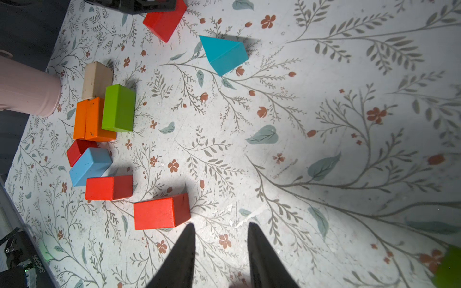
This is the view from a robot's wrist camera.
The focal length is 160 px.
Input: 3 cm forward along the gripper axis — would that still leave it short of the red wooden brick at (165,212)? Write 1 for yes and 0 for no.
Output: 1
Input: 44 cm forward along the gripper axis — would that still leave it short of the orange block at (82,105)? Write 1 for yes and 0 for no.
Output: 0
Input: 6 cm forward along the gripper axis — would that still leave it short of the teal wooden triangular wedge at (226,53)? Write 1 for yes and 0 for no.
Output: 1
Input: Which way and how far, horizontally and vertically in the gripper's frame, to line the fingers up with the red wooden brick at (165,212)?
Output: Left by 6.3 cm and down by 5.5 cm.
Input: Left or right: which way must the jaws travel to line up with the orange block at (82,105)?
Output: Left.
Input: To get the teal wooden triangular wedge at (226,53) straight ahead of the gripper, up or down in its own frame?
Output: Up.
